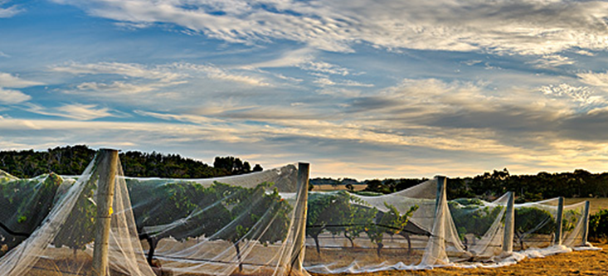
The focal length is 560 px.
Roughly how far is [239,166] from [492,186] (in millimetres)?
23781

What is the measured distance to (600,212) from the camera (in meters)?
26.3

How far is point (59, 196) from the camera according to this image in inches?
284

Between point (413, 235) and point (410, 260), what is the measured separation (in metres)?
0.65

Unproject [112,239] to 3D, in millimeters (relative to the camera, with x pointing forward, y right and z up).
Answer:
(6360, -2188, -1166)

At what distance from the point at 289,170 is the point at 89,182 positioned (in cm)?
310

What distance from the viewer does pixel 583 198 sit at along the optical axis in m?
59.0

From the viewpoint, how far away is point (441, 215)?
12035 mm

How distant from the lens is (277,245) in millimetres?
8197

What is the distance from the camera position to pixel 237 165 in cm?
2275

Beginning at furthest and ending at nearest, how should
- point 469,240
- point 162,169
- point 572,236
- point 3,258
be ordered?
point 162,169, point 572,236, point 469,240, point 3,258

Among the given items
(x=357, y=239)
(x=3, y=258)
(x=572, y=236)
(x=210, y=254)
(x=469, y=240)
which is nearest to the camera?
(x=3, y=258)

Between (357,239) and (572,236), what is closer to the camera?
(357,239)

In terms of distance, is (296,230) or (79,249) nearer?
(79,249)

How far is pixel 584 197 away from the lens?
61.2 m

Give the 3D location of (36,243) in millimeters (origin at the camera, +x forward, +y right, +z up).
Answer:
(6011, -2905, -1143)

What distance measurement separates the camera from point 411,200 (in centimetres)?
1229

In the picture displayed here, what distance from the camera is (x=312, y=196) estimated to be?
1139 cm

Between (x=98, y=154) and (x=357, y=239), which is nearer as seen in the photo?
(x=98, y=154)

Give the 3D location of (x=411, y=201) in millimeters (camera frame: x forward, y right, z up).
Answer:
(12277, 2307, -1385)

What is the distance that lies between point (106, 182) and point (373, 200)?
6.76m

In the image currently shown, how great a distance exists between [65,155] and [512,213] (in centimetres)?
2184

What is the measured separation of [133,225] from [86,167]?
86cm
